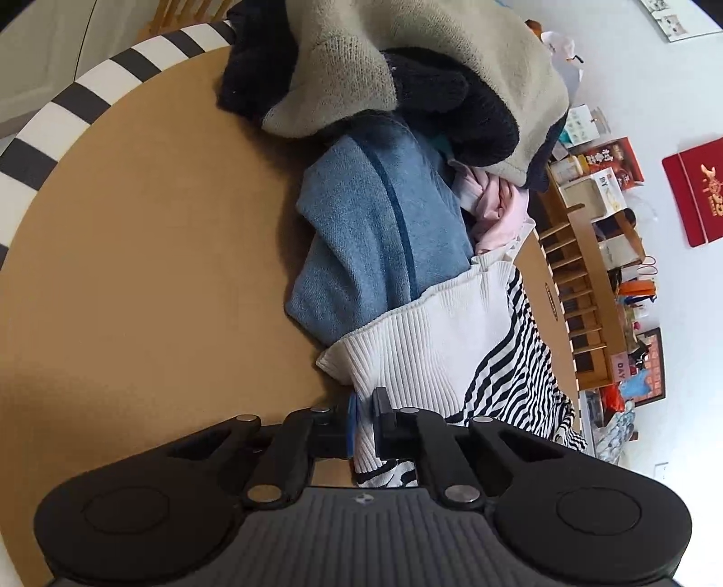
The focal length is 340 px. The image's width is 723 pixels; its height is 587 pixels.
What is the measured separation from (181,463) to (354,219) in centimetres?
11.8

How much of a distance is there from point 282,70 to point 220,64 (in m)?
0.054

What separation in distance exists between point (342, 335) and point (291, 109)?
0.116 meters

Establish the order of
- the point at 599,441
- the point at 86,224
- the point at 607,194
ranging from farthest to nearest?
the point at 599,441 → the point at 607,194 → the point at 86,224

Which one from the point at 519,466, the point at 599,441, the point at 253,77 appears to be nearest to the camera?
the point at 519,466

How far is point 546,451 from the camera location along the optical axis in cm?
7.2

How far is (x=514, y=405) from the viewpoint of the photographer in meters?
0.306

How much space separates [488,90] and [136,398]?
0.707 feet

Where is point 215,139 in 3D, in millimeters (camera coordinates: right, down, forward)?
(-77, -88, 143)

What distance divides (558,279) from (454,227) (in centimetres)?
85.7

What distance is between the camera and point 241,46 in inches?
6.17

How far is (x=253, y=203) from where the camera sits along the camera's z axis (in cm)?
15.3

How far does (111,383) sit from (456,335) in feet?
0.598

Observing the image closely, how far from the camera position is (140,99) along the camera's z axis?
0.113m

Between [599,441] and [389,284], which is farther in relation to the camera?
[599,441]

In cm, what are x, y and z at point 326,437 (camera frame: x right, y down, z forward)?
(-1.2, 3.7, 9.6)

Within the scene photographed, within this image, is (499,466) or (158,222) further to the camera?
(158,222)

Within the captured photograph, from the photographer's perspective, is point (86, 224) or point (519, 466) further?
point (86, 224)

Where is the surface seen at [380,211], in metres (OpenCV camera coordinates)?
(0.006, -0.046, 0.151)

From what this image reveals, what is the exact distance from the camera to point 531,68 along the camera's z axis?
0.553 feet

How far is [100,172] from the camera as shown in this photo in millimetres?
97

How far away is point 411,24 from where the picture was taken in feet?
0.400

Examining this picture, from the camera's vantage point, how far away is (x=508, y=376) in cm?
28.2
